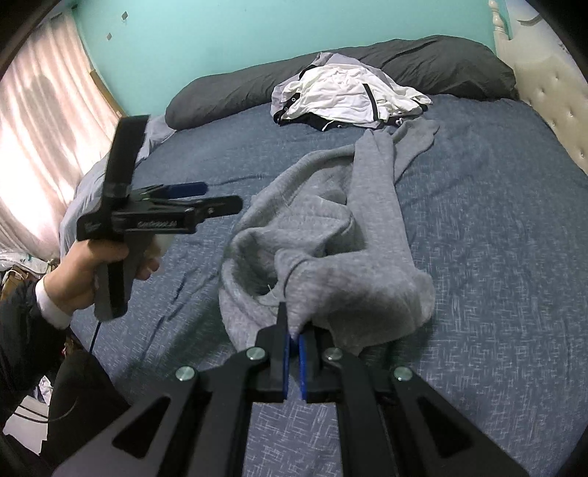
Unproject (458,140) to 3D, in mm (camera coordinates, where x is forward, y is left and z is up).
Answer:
(386, -404, 267)

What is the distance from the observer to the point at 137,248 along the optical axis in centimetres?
17.6

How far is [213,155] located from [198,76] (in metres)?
0.852

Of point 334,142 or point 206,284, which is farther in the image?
point 334,142

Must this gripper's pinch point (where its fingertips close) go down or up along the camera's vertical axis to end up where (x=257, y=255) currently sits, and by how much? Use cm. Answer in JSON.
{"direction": "up", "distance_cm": 3.2}

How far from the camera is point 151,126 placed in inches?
42.33

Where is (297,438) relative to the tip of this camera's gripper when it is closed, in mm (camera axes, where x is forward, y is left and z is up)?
(44, -5, -158)

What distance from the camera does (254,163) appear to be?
21.37 inches

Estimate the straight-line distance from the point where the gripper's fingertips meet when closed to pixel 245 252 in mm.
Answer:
100

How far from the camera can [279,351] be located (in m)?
0.086

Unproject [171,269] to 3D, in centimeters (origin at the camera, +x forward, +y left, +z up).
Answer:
(39.2, 23.1, -3.7)

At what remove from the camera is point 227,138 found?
739 mm

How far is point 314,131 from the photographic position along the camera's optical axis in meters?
0.578

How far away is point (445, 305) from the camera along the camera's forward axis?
0.220 meters

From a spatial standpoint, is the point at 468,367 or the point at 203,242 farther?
the point at 203,242

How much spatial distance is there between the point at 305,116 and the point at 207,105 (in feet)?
2.038

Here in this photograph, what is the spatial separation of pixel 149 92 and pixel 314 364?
188.1cm

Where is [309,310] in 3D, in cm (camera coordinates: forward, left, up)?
(10.9, -0.9, -2.9)

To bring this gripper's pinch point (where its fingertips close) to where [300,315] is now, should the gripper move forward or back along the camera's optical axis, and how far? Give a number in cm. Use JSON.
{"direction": "back", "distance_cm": 2.2}

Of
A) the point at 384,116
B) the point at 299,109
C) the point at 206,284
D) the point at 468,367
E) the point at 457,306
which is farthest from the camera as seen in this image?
the point at 299,109

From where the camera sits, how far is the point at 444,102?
51.9 cm

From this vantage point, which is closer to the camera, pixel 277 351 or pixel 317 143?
pixel 277 351

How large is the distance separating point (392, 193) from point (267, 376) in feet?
1.092

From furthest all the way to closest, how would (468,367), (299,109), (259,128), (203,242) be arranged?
(259,128), (299,109), (203,242), (468,367)

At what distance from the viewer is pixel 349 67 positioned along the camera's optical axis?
0.512 metres

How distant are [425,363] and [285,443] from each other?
6.72 inches

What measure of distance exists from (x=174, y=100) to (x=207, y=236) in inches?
42.01
